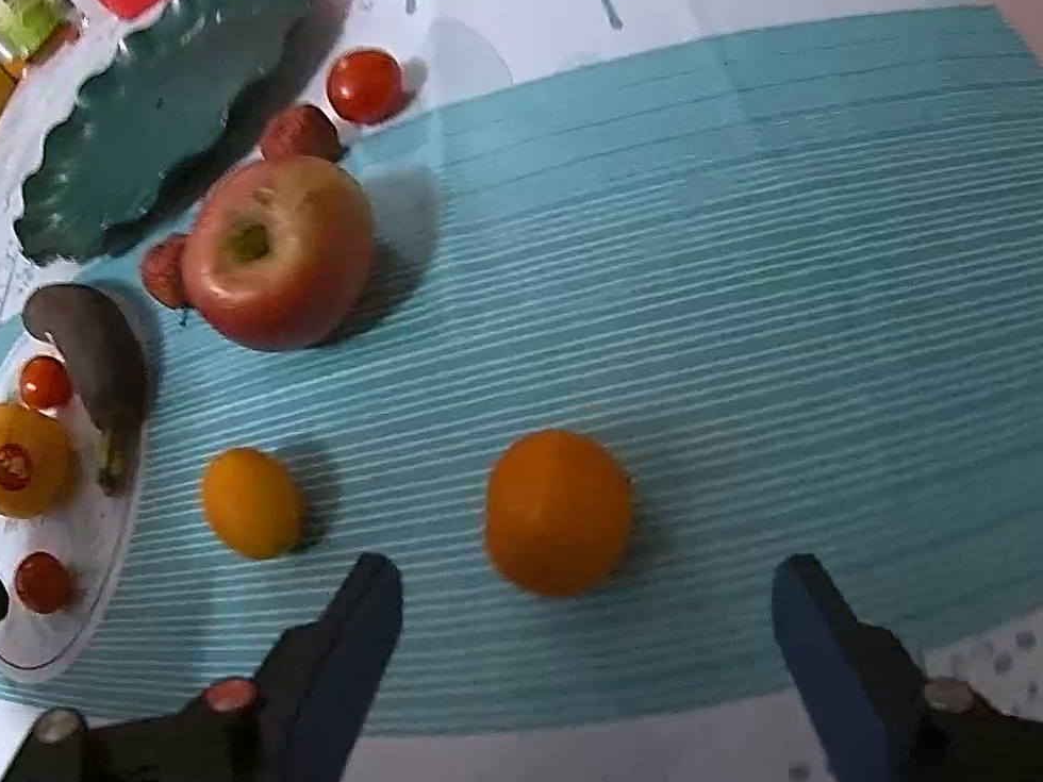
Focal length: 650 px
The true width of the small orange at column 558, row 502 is 3.4 cm.
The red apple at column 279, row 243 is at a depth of 17.3 cm.
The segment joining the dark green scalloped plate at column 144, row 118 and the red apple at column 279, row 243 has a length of 26.2 cm.
